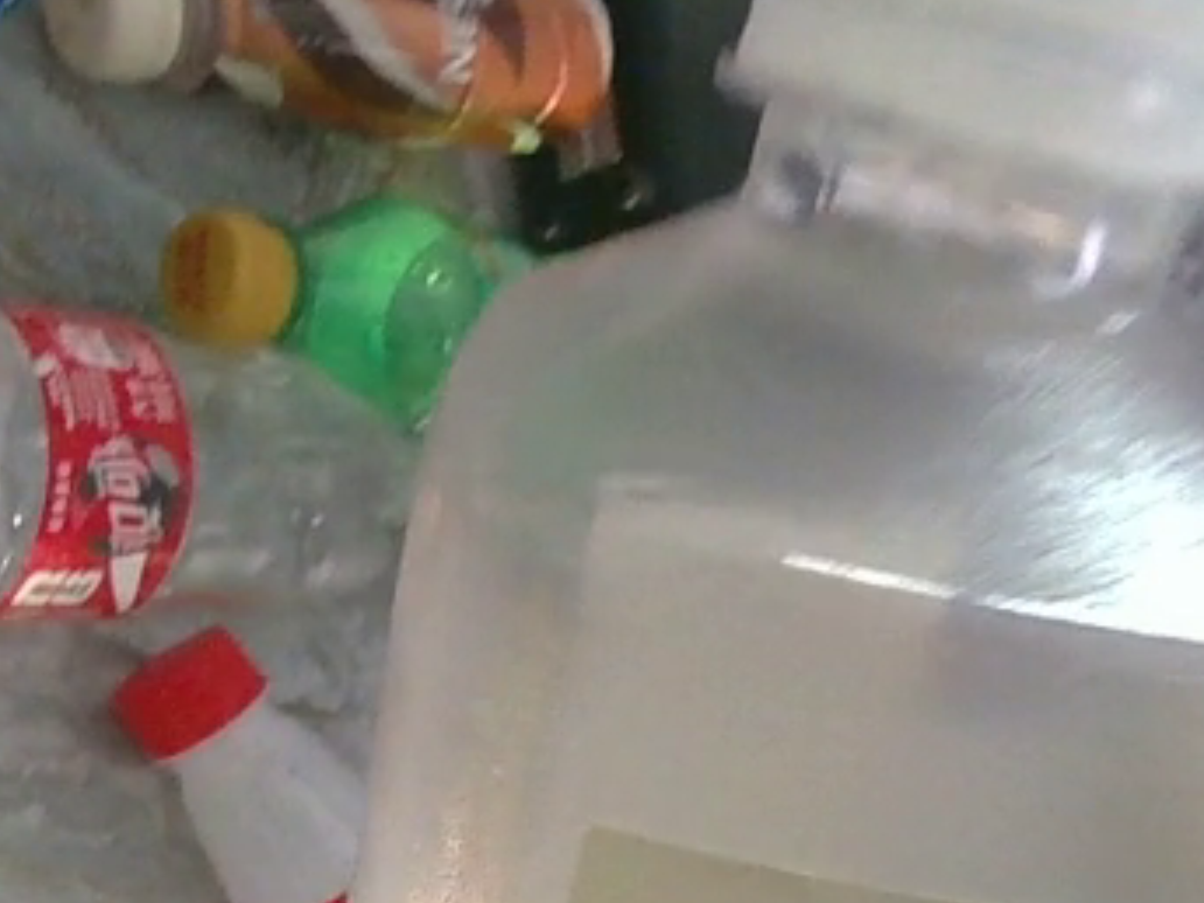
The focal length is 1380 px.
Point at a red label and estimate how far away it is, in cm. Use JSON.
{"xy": [124, 453], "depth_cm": 25.0}
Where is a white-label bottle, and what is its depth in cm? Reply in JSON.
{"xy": [883, 687], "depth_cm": 6.9}
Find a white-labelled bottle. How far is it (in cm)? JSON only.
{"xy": [278, 810], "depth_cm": 31.4}
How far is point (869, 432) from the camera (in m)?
0.07
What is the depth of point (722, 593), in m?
0.07
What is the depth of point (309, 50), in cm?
34.6
